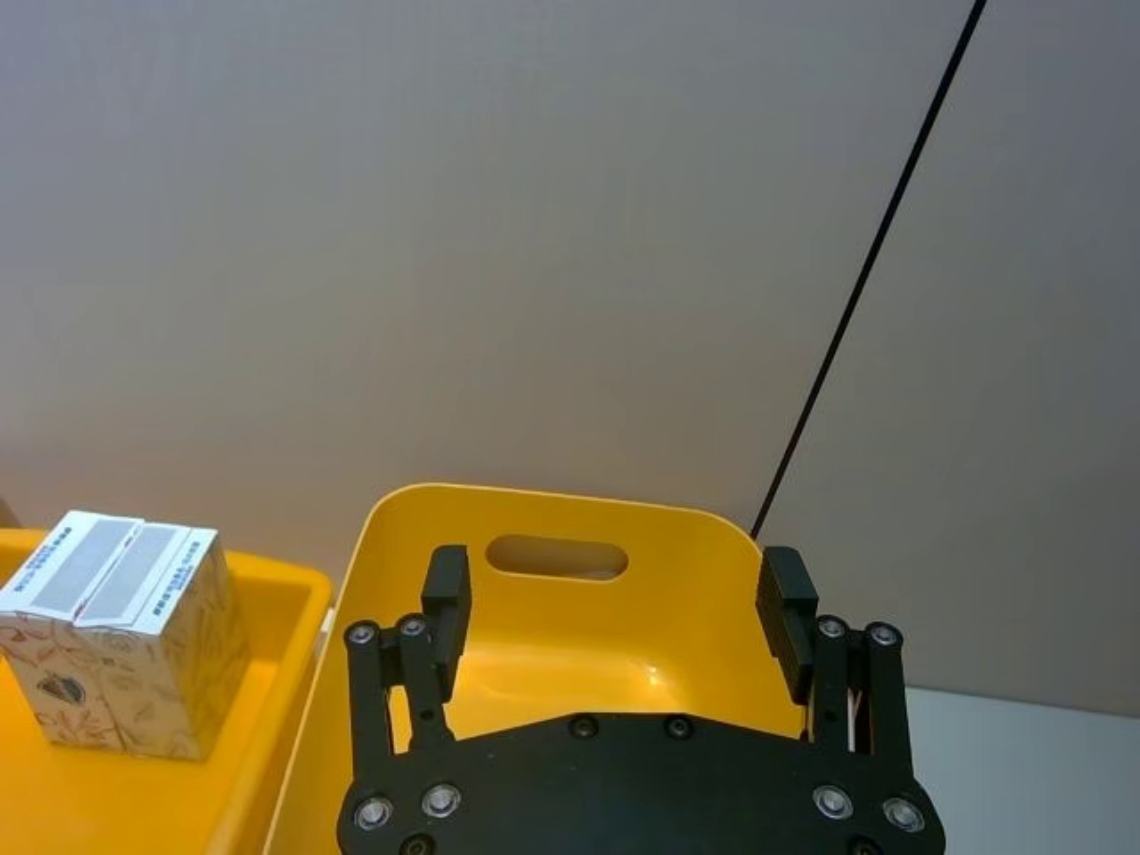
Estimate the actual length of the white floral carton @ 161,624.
Approximately 11.1 cm.
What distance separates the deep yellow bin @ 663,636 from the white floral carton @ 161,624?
Approximately 27.1 cm.
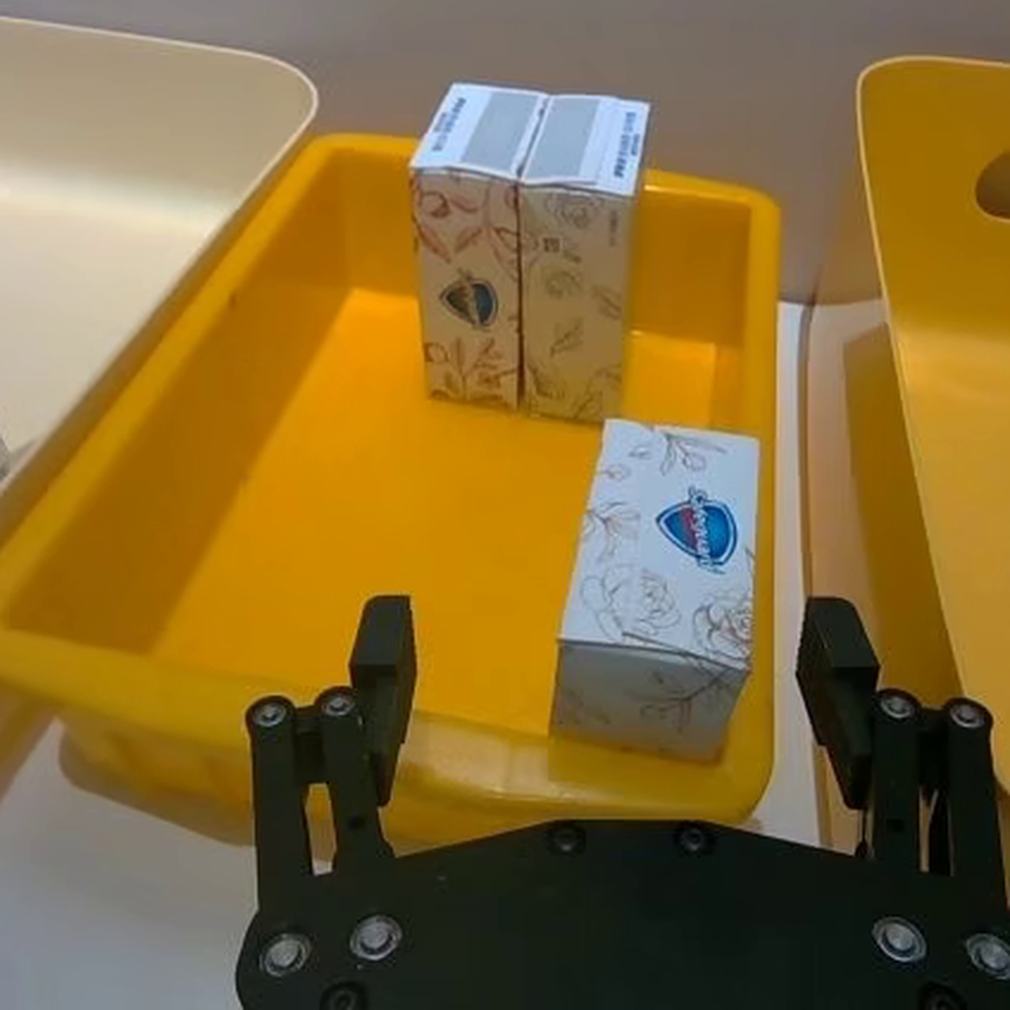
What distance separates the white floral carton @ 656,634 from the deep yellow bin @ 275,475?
Approximately 19.6 cm.
